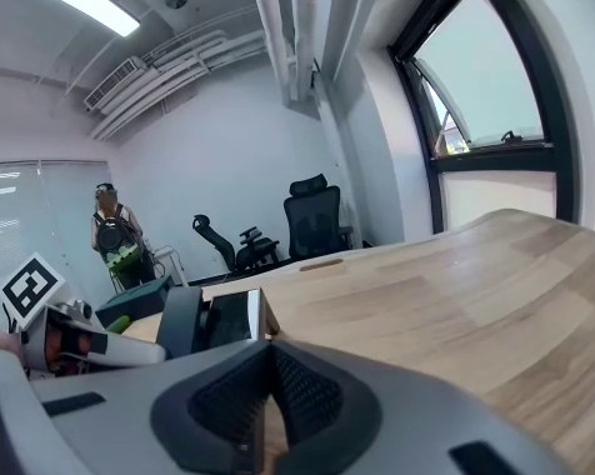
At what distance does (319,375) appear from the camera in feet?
0.229

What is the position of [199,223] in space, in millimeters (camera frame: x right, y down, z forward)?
(-1034, -162, 1827)

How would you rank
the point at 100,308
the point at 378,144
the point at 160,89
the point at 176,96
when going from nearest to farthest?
the point at 100,308 → the point at 378,144 → the point at 160,89 → the point at 176,96

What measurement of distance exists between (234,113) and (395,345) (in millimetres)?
2603

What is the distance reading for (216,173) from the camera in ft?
7.108

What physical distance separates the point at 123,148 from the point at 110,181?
57.1 cm

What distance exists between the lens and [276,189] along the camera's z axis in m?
2.219

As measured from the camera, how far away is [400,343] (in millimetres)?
199

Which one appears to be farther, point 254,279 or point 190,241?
point 190,241

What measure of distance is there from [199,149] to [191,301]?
2.516 meters

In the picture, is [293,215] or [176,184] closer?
[293,215]

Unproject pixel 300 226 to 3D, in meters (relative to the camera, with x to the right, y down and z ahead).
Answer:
(0.027, -0.089, 1.579)

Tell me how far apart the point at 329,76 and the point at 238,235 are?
6.805 ft

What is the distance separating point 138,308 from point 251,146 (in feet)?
7.034

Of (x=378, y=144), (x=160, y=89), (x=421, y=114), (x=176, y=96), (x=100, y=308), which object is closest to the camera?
(x=100, y=308)

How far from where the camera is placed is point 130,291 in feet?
1.480

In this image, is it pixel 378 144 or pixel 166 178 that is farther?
pixel 166 178

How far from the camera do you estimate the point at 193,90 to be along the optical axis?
6.274 feet

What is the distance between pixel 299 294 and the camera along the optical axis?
0.375m

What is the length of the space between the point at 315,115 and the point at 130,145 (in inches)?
105.55

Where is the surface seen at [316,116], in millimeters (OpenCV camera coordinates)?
(255, -1415, 2035)

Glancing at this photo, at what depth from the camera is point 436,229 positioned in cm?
122.1

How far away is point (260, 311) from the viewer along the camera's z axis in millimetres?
198
